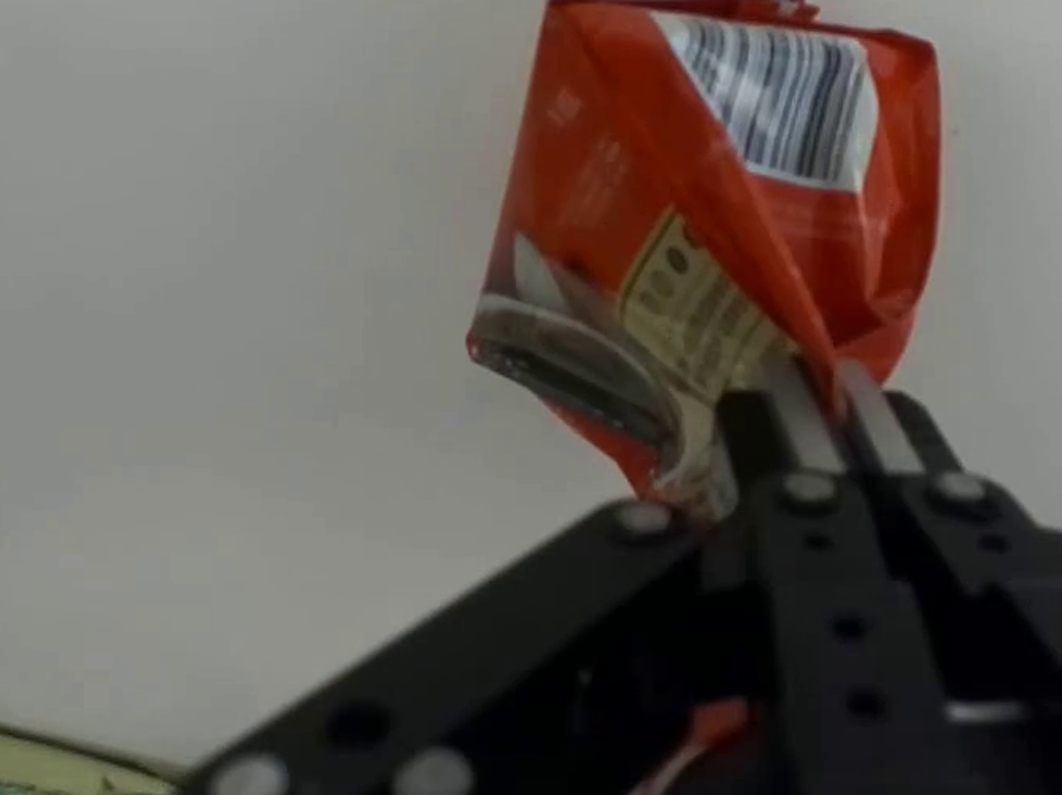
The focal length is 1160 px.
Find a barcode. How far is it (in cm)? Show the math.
Position in the image: (786, 86)
Edges: (752, 170), (771, 25)
Size in the image = sqrt((771 - 752)^2 + (170 - 25)^2) = 146 px
Real size ≈ 2.1 cm
Distance = focal length * real size / size in the image = 1160 * 2.1 / 146 = 16.7 cm
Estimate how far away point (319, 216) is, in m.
0.279
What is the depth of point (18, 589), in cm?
37.6
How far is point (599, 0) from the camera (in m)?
0.173
